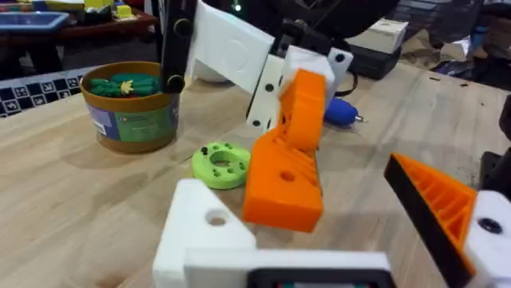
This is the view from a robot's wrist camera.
Q1. Please report the distance between the lens and the white block located at (209, 232). Report lengths in cm. Round it. Spell it out.
A1. Thirteen centimetres.

Q2. Before I do anything, I need to know how wide the wedge located at (285, 163) is. Report lengths in cm. Round it. Spell it out.
A2. Four centimetres.

Q3. Of the bucket located at (131, 108) and the wedge located at (285, 163), which lies nearer to the camera?
A3. The wedge.

